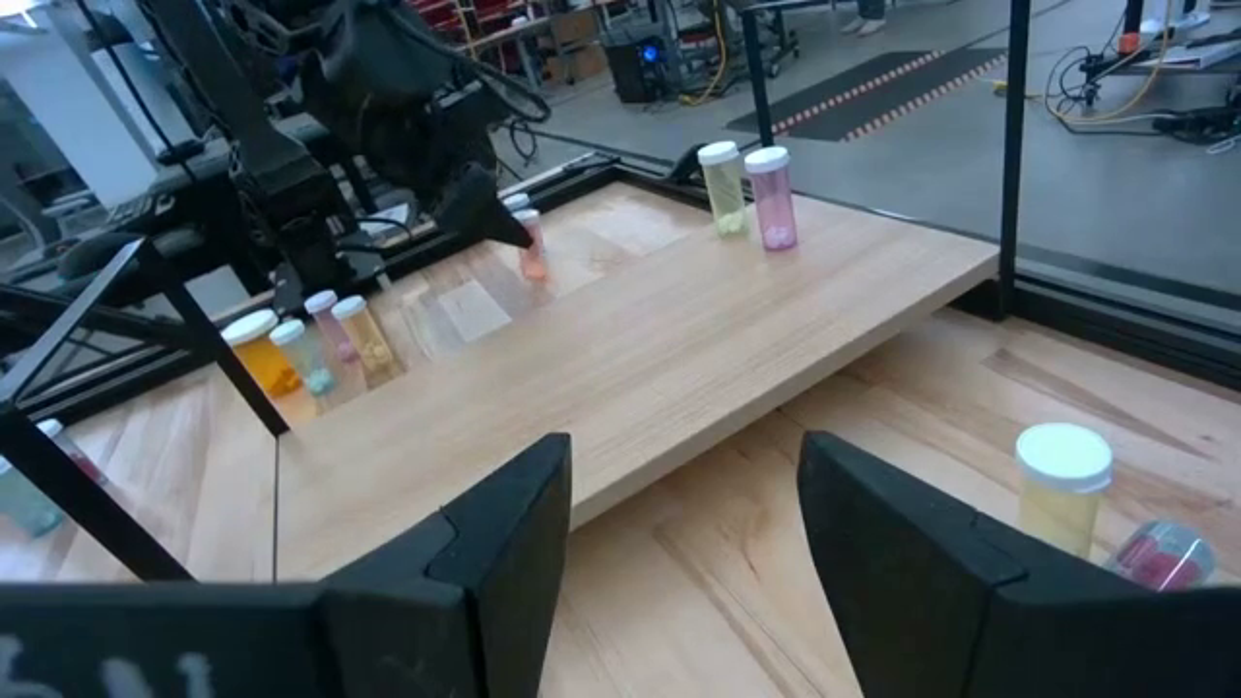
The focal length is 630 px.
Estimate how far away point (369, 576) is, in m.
0.060
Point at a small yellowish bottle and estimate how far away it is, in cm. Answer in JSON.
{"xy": [1061, 448], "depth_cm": 20.3}
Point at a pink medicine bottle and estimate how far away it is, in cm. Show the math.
Position in the image: (764, 161)
Opposite edges: (765, 147), (776, 249)
Apparent size = √((776 − 765)² + (249 − 147)²) = 103 px
Real size ≈ 6.5 cm
Depth = focal length × real size / apparent size = 630 × 6.5 / 103 = 39.8 cm
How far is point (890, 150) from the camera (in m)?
2.971
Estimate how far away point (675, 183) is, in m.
0.676
